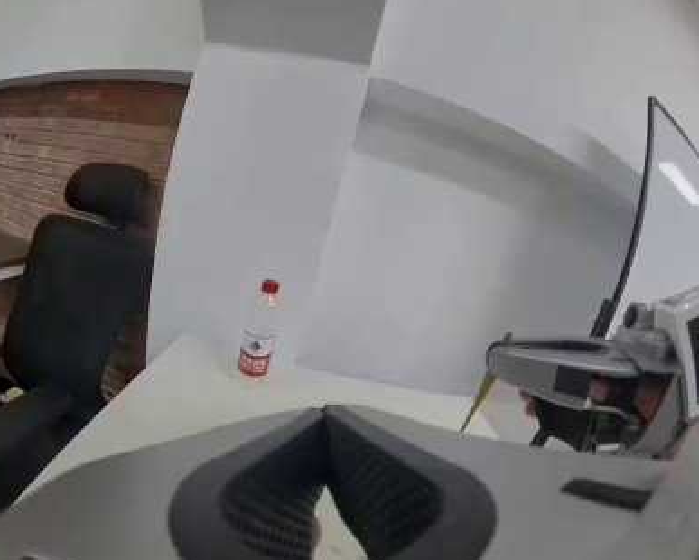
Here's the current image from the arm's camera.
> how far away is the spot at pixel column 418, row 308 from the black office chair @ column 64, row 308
Straight line: 105.0 centimeters.
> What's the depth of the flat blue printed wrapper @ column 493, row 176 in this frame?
No flat blue printed wrapper in view, so I can't say.
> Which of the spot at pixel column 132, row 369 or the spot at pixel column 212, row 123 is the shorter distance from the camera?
The spot at pixel column 212, row 123 is in front.
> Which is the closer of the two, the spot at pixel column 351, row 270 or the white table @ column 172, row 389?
That would be the white table @ column 172, row 389.
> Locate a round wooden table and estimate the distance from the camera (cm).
The camera can't see the round wooden table from here.
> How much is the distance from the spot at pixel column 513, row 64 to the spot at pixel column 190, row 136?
Best guess: 83.2 centimeters.
